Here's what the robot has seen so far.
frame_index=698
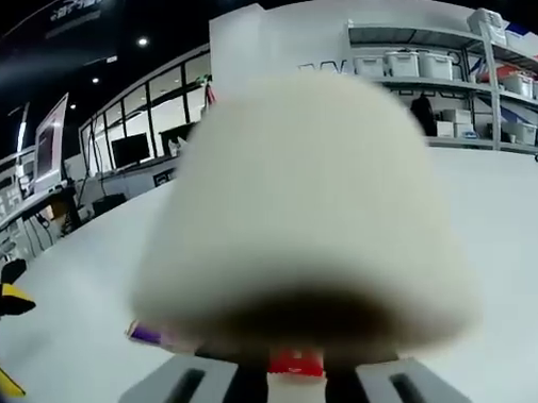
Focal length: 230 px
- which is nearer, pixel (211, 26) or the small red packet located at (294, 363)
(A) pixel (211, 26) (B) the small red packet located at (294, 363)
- (B) the small red packet located at (294, 363)
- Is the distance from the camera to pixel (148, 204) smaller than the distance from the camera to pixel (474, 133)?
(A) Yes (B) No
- (A) Yes
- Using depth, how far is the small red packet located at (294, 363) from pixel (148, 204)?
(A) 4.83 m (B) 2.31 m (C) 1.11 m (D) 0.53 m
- (D) 0.53 m
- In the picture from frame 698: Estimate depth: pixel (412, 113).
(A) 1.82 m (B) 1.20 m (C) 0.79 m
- (A) 1.82 m
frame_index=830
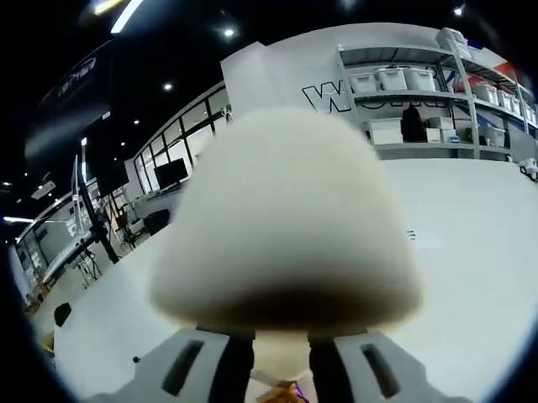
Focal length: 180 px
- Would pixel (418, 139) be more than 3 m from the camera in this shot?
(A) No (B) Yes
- (A) No
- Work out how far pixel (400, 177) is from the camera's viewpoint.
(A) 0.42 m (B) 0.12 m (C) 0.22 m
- (A) 0.42 m
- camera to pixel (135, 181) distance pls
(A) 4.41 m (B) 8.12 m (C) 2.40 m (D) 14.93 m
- (A) 4.41 m
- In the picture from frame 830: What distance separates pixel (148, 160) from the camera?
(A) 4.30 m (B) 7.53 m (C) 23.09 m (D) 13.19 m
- (A) 4.30 m
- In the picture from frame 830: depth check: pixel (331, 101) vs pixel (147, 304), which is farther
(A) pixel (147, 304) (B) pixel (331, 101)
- (B) pixel (331, 101)
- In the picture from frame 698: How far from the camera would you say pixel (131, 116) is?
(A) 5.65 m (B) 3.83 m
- (B) 3.83 m
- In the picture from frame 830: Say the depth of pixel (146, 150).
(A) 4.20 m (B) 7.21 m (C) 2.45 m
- (A) 4.20 m
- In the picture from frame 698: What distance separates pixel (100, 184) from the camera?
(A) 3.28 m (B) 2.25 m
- (B) 2.25 m
